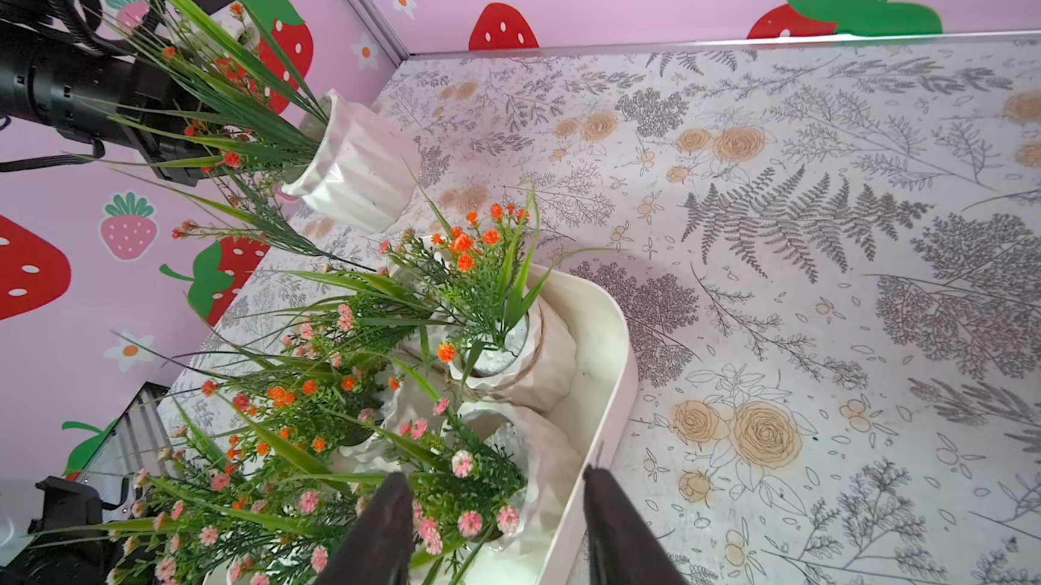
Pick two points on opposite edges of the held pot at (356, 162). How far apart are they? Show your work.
True size ≈ 8.2 cm
Opposite edges: (333, 219), (382, 116)
Size in pixels = √((382 − 333)² + (219 − 116)²) = 114 px
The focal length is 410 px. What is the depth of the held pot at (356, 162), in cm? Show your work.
Depth = focal length × true size / size in pixels = 410 × 8.2 / 114 = 29.5 cm
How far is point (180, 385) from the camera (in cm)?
63.9
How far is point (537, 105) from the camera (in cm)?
54.1
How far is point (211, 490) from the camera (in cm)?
28.4
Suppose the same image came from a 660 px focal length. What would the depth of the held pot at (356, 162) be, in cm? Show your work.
Depth = focal length × true size / size in pixels = 660 × 8.2 / 114 = 47.5 cm
